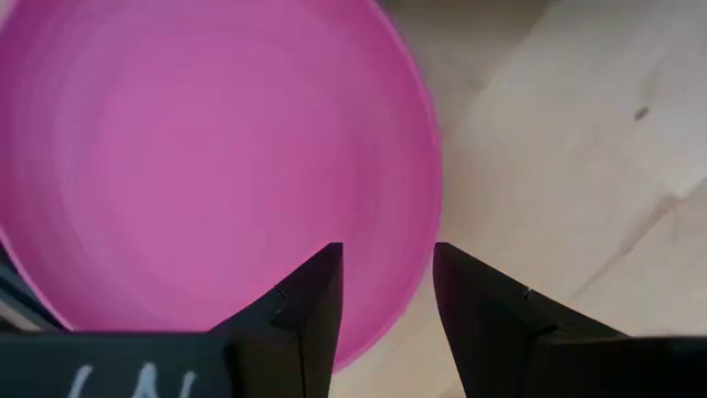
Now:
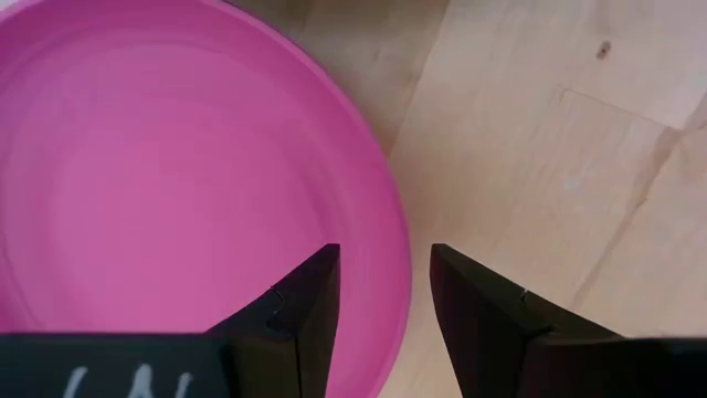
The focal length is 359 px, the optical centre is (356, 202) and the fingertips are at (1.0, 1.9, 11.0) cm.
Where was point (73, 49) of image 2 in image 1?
out of view
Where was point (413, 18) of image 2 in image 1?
[495, 31]
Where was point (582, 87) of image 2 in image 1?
[613, 141]
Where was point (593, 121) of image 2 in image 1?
[614, 170]
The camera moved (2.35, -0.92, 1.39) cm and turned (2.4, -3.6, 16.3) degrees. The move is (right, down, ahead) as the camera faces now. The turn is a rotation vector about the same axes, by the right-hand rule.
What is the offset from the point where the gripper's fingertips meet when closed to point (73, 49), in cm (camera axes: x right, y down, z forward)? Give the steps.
Same point in image 1: out of view, so can't triangulate
Estimated depth ≈ 13.1 cm
Right of the camera ≈ -10.5 cm
Down from the camera ≈ -5.7 cm
Offset = (right, down, depth) − fingertips = (-10.5, -5.7, 13.1) − (1.0, 1.9, 11.0) = (-11.5, -7.6, 2.1) cm
Is that point where the fingertips would close? no
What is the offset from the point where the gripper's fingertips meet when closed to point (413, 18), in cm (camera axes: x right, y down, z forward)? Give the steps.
Same point in image 1: (495, 31)
Lens distortion: small
Without the rotation = (495, 31) rotated by (-2.4, 3.6, -16.3) degrees = (466, 10)
Parallax in x = 466 − 413 = 53 px
Pixels from centre = 466 − 356 = 110 px
Depth = (focal length × move right − pixels from centre × move ahead) / parallax = (359 × 2.35 − 110 × 1.39) / 53 = (843.65 − 152.9) / 53 = 690.75 / 53 = 13.0 cm
Right of the camera = (x − centre x) × depth / focal length = (413 − 356) × 13.0 / 359 = 2.1 cm
Down from the camera = (y − centre y) × depth / focal length = (18 − 202) × 13.0 / 359 = -6.7 cm
Offset = (right, down, depth) − fingertips = (2.1, -6.7, 13.0) − (1.0, 1.9, 11.0) = (1.1, -8.6, 2.0) cm
Is that point where the fingertips would close? no
